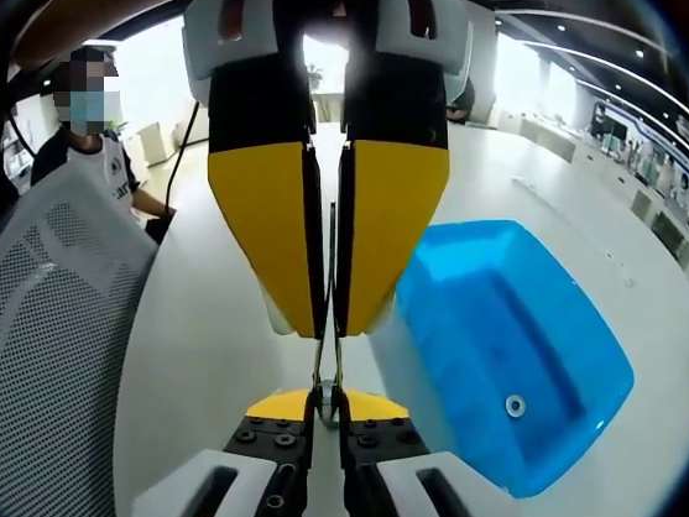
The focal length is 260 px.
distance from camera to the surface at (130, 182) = 0.61 m
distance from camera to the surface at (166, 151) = 3.04 m
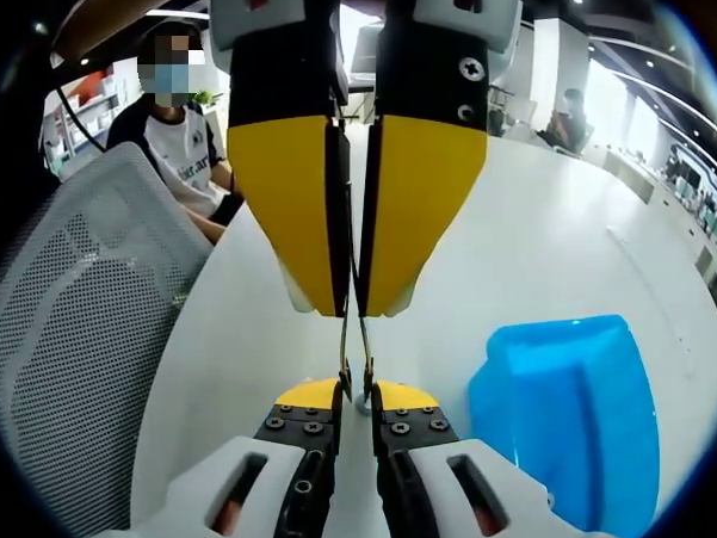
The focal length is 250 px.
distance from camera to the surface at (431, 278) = 0.20 m
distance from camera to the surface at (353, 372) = 0.15 m
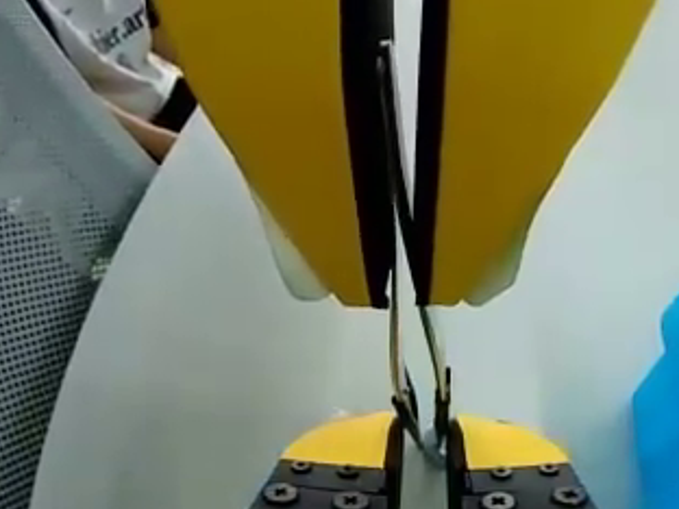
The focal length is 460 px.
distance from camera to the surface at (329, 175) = 0.05 m
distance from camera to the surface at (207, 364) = 0.17 m
